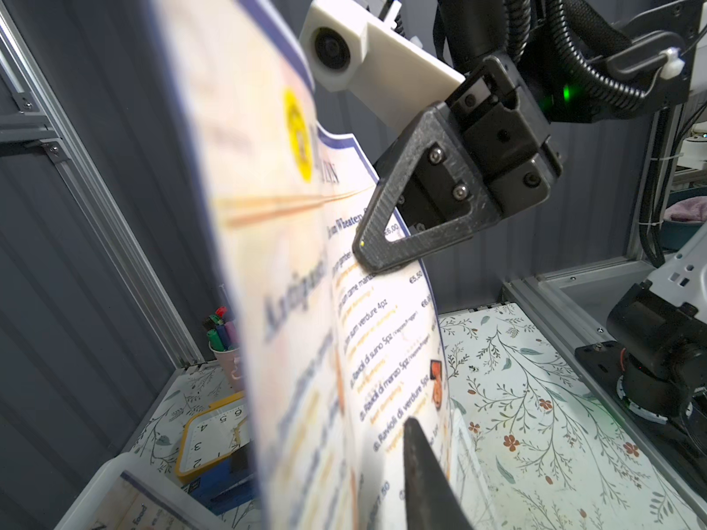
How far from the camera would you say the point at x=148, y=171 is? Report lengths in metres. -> 0.538 m
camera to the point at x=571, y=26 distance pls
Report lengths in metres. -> 0.174 m
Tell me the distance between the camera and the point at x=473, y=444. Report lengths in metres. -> 0.373 m
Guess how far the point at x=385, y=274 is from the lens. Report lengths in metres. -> 0.132 m
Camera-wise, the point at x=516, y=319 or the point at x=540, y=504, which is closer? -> the point at x=540, y=504
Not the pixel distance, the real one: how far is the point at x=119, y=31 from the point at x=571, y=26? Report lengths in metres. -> 0.574 m
